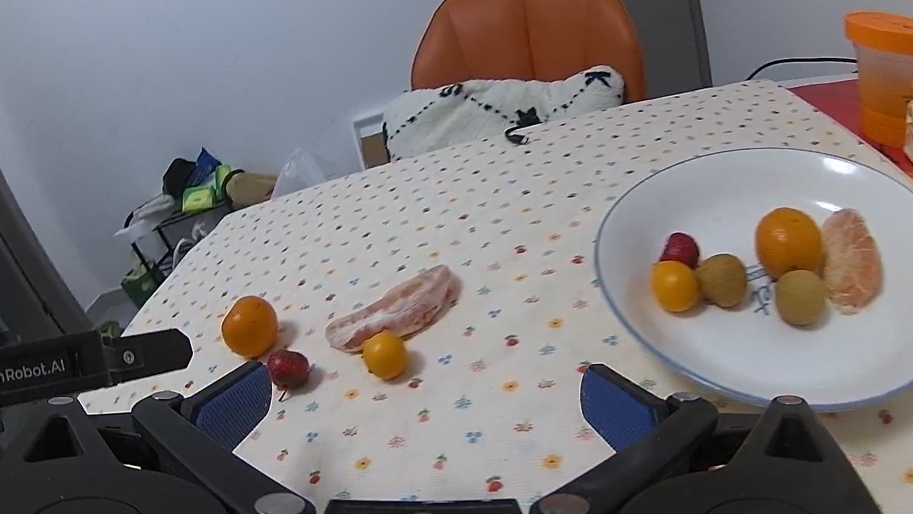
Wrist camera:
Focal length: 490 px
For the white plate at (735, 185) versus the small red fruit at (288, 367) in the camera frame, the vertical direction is up.
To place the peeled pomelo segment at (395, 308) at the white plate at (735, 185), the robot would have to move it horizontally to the right in the image.
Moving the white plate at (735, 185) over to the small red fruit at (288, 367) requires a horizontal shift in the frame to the left.
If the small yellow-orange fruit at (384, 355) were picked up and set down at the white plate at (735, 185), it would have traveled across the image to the right.
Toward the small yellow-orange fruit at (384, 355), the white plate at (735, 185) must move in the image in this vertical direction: down.
